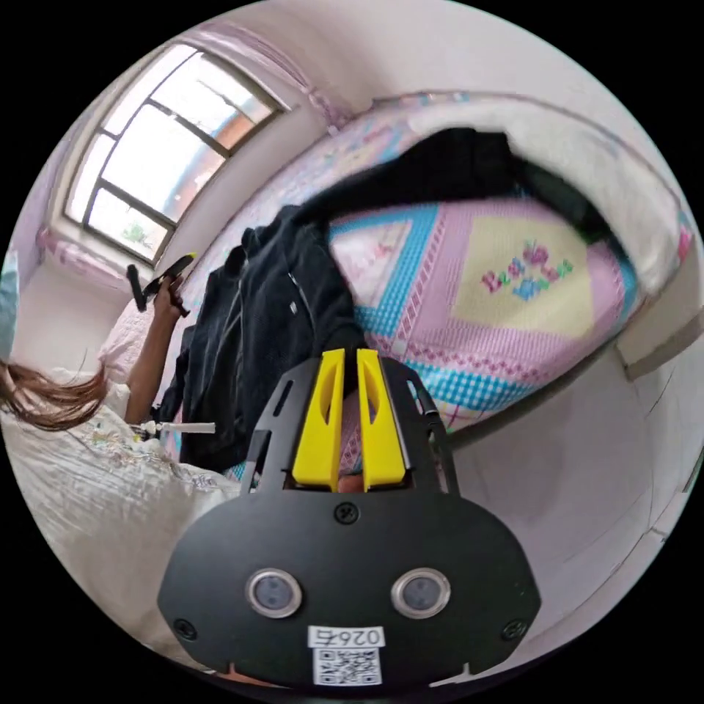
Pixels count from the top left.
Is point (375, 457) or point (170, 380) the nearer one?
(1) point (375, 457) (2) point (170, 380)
(1)
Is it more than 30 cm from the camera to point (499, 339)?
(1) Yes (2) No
(2)
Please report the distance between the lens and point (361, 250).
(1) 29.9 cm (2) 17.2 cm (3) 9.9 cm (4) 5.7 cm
(1)
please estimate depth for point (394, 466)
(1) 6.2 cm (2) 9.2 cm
(1)
